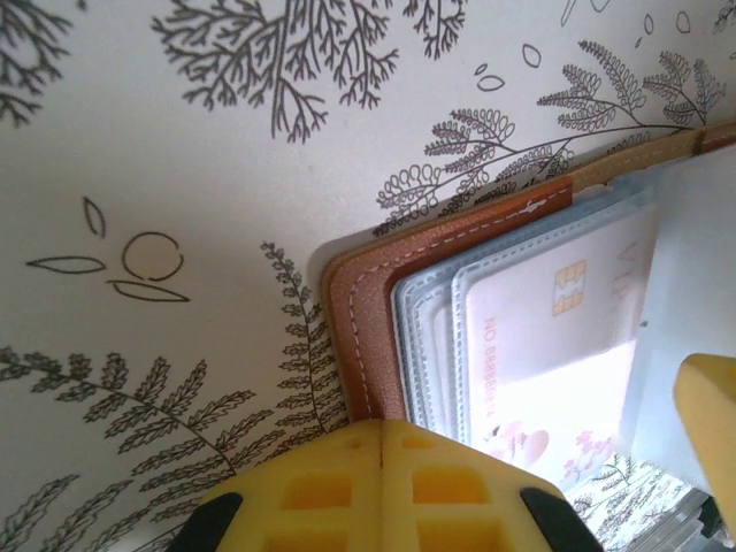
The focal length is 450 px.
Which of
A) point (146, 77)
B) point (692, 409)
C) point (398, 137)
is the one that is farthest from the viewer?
point (692, 409)

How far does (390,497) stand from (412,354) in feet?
0.097

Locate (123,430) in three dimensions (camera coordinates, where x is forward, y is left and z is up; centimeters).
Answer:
(6.8, 3.8, -2.4)

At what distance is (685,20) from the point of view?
99 millimetres

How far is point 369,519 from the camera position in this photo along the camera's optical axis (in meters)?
0.058

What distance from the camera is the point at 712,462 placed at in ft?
0.303

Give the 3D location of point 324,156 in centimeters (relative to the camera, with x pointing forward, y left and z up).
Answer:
(6.8, 0.7, 1.8)

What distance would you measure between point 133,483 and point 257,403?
0.075 feet

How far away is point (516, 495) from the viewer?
62mm

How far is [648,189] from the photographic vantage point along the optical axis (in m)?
0.102

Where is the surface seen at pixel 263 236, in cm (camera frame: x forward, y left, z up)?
(6.7, 1.6, 0.6)

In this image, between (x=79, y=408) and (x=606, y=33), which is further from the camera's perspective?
(x=606, y=33)

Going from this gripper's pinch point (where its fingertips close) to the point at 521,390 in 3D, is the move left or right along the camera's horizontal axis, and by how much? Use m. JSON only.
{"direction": "right", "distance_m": 0.033}

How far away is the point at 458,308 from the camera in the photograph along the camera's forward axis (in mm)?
85

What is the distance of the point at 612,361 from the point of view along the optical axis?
0.393ft

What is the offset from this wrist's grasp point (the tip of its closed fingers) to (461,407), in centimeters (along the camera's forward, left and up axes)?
(0.3, -1.8, 0.6)

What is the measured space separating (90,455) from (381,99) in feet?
0.229

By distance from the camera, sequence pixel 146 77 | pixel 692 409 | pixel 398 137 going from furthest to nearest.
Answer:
pixel 692 409 → pixel 398 137 → pixel 146 77

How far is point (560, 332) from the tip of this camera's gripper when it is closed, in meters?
0.047

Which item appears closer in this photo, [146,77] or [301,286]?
[146,77]

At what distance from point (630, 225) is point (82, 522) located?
120 mm

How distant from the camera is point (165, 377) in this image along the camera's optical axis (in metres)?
0.068

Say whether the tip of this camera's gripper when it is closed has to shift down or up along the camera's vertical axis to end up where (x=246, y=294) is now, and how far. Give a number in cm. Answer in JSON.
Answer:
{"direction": "up", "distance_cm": 3.1}

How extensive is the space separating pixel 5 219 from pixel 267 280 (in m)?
0.033

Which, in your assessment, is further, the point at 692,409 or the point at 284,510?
the point at 692,409

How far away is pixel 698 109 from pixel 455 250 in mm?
86

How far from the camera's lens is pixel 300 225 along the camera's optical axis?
0.070 metres
